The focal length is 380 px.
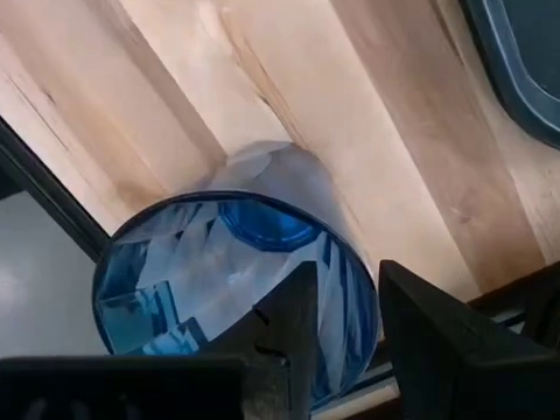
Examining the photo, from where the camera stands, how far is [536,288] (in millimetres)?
214

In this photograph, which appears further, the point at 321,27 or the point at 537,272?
the point at 537,272

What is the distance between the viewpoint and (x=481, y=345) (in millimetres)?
57

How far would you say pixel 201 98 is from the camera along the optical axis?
0.681ft

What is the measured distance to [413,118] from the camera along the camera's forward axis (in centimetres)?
19.6

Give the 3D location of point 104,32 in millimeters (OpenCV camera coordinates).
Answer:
(-89, -90, 201)

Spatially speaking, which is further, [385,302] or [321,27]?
[321,27]

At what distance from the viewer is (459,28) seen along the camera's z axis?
17.6cm

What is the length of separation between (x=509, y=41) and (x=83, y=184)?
243 millimetres

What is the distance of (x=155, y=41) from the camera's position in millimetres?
199

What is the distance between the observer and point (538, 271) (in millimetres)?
218

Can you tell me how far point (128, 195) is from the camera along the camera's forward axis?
0.237 metres

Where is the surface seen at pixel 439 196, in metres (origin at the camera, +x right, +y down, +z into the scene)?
(0.092, -0.008, 0.210)

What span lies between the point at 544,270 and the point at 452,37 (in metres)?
0.149

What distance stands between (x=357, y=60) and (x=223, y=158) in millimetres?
90

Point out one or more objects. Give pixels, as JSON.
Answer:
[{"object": "dark-blue cup", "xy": [232, 280]}]

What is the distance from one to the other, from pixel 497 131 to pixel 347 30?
95 millimetres

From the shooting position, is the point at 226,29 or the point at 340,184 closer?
the point at 226,29
